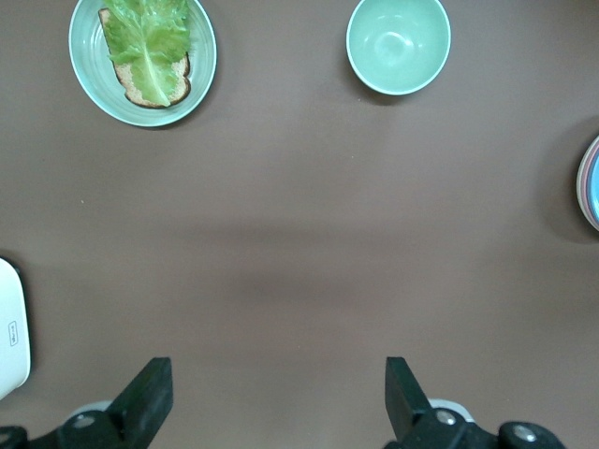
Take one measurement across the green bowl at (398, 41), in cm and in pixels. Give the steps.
True span ~ 13.3 cm
Opposite edges: (346, 47), (449, 47)
Span in pixels = 449 - 346 = 103 px
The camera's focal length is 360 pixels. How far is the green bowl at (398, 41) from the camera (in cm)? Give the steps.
Distance from the camera = focal length * true span / span in pixels = 360 * 13.3 / 103 = 46.5 cm
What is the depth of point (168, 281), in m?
0.58
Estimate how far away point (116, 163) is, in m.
0.54
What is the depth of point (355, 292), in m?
0.58
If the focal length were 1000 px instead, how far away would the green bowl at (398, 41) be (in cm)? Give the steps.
Distance from the camera = focal length * true span / span in pixels = 1000 * 13.3 / 103 = 129.1 cm
